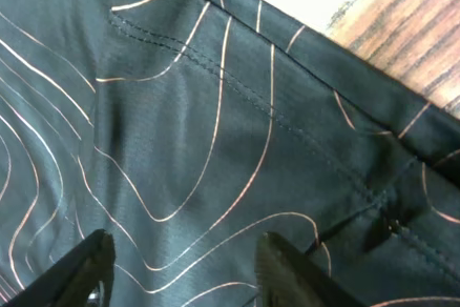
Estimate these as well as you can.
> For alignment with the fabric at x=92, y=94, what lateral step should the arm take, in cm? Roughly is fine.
left: 4
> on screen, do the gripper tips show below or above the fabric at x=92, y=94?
below
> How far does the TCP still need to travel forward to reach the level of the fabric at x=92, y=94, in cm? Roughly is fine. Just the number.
6
